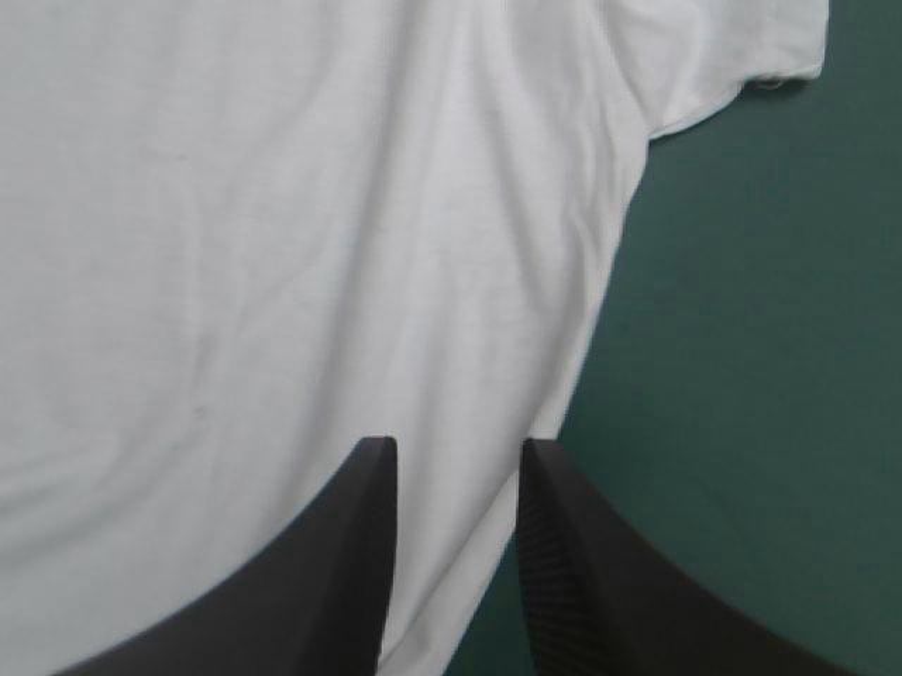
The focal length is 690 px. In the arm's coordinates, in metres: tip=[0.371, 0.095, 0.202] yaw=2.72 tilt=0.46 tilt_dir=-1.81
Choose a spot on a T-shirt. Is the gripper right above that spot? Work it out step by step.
T-shirt: at (305, 226)
Going straight down, the gripper lands at: (482, 429)
Offset right in the image ≈ -0.065 m
Offset up in the image ≈ 0.072 m
Image right, in the arm's axes = (cos(yaw), sin(yaw)) = (cos(2.72), sin(2.72)) = (-0.912, 0.409)
Image up, in the arm's axes = (-sin(yaw), cos(yaw)) = (-0.409, -0.912)
Move = offset right × image right + offset up × image up = -0.065 × (-0.912, 0.409) + 0.072 × (-0.409, -0.912) = (0.030, -0.092) m
Goal = tip + move = (0.371, 0.095) + (0.030, -0.092) = (0.401, 0.003) m
Length of the move = √(0.030² + (-0.092)²) = 0.097 m
Lined up (within 0.02 m)? 0.097 ≥ 0.02, so no
